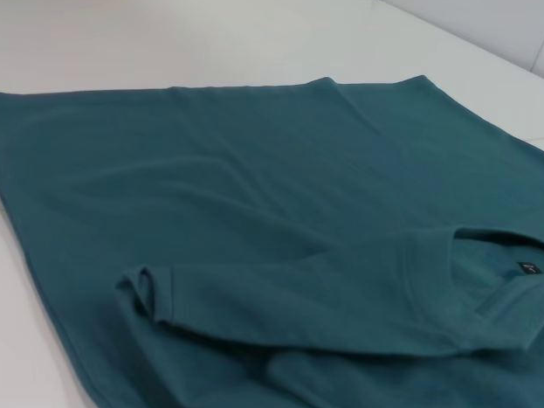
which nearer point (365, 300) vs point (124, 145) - Point (365, 300)
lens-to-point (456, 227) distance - 40.4 cm
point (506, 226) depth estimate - 43.2 cm
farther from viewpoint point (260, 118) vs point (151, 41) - Point (151, 41)
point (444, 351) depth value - 29.6 cm
